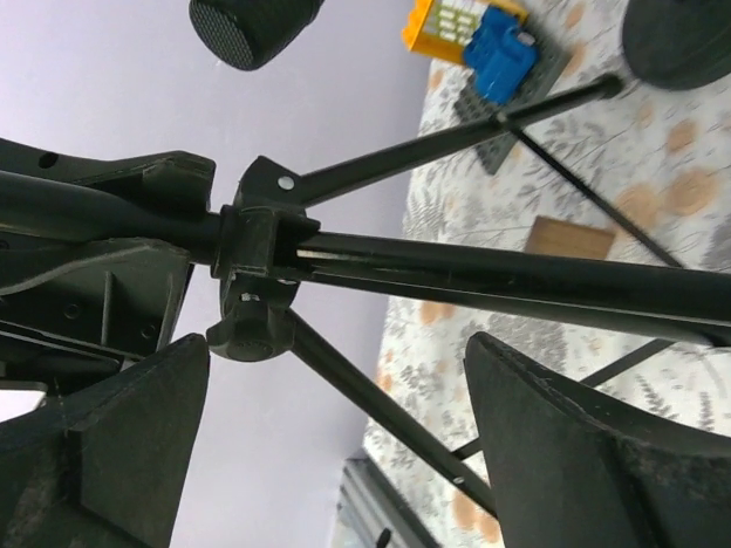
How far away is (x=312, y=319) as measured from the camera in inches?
28.66

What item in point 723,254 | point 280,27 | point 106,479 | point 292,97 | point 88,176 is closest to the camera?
point 106,479

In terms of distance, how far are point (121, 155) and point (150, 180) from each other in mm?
533

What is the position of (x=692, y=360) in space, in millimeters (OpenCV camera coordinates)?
(189, 50, 299)

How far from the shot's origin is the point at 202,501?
0.700m

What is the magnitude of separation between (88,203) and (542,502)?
0.488 feet

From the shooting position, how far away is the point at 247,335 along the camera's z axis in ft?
0.503

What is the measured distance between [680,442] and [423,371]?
52.9 centimetres

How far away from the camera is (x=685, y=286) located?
0.127 meters

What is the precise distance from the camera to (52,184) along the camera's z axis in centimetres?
15.2

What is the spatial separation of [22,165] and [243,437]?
0.595 m

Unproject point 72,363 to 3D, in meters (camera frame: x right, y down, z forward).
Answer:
(-0.169, 0.051, 0.280)

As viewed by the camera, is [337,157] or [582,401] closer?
[582,401]

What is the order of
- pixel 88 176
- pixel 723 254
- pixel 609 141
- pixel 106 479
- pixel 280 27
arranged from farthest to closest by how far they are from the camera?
pixel 609 141
pixel 723 254
pixel 280 27
pixel 88 176
pixel 106 479

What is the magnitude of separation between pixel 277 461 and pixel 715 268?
616 mm

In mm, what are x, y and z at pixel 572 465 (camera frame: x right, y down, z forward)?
(33, 31, 83)

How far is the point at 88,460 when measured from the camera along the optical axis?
2.98 inches

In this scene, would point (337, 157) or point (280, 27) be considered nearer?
point (280, 27)

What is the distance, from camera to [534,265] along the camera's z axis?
0.139m

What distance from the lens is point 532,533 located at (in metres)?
0.100

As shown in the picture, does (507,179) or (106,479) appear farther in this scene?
(507,179)

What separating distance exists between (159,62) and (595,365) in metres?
0.595

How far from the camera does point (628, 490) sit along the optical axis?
0.067 metres
